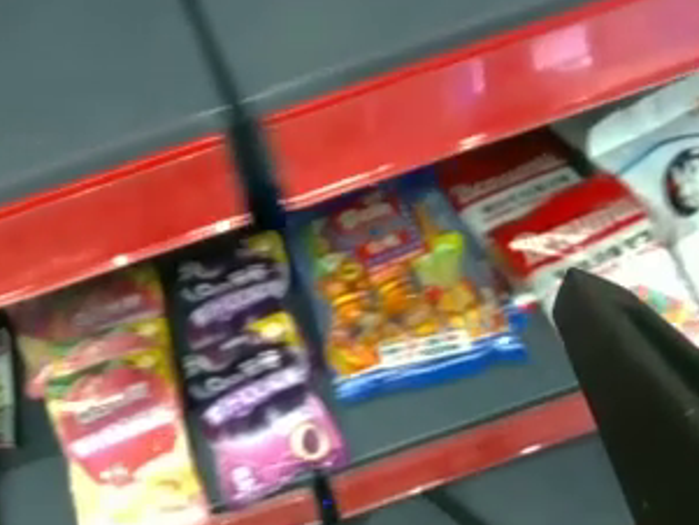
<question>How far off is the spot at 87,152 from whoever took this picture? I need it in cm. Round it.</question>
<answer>Maybe 29 cm.</answer>
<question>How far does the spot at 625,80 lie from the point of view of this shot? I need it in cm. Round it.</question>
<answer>Somewhere near 33 cm.</answer>
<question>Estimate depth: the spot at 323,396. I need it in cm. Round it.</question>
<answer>I'd estimate 65 cm.</answer>
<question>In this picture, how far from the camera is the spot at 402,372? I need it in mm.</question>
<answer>Somewhere near 643 mm.</answer>
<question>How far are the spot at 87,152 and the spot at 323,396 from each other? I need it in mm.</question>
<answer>Roughly 405 mm.</answer>
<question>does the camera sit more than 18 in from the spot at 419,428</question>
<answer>Yes.</answer>
